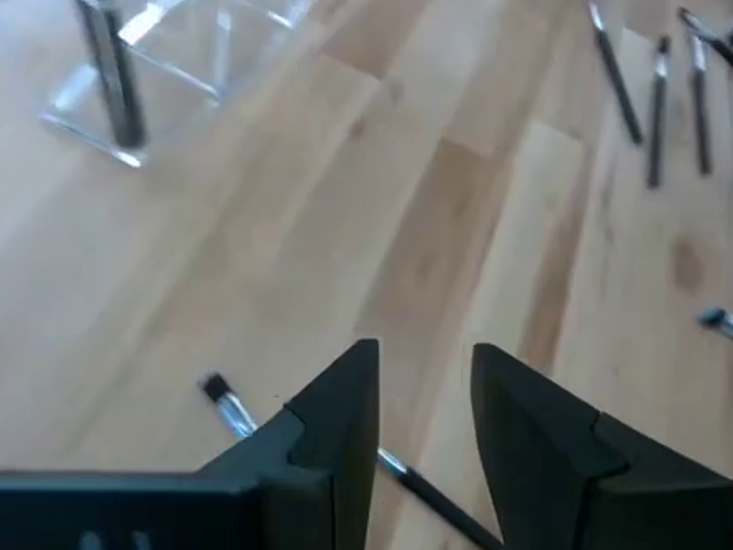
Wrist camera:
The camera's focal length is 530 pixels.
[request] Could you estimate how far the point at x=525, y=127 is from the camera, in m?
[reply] 0.306 m
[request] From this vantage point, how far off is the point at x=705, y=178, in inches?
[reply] 12.7 in
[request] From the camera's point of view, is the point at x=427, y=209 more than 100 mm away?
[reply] Yes
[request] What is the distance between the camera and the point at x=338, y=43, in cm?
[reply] 30.3 cm
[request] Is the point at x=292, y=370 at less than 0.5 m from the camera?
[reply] Yes
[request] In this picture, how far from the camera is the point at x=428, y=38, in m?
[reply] 0.324 m
